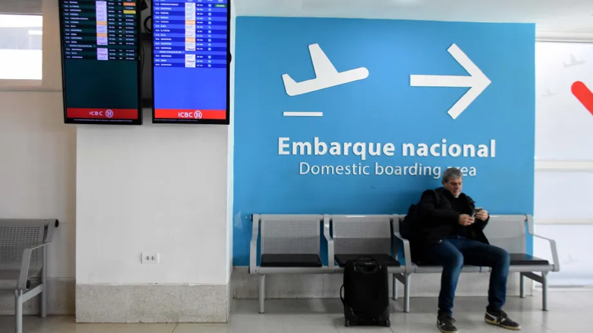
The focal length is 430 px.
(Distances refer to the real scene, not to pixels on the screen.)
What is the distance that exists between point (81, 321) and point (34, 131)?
5.78ft

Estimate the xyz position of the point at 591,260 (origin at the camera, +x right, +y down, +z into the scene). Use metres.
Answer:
(3.34, 1.07, 4.87)

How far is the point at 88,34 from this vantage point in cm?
338

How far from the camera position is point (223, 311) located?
3670 mm

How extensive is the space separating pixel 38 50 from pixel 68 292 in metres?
2.27

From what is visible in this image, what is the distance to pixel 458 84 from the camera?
4516 mm

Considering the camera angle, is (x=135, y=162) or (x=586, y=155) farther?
(x=586, y=155)

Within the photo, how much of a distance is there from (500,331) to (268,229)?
7.35ft

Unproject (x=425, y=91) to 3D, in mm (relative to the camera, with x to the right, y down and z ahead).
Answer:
(1350, -786, 4504)

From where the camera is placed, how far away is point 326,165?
176 inches

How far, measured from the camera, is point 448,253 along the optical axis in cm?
377

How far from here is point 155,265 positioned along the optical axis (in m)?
3.65

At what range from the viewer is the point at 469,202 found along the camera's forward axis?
13.6 ft

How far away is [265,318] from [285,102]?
2.11 metres

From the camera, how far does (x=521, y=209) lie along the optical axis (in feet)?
15.1

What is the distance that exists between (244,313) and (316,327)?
72 cm

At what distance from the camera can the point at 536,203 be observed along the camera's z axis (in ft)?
15.6

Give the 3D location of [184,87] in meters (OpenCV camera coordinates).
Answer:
(-0.89, -0.63, 3.43)

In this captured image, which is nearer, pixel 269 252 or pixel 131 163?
pixel 131 163

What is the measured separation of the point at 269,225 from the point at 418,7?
2.58m

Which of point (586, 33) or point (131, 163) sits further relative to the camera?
point (586, 33)
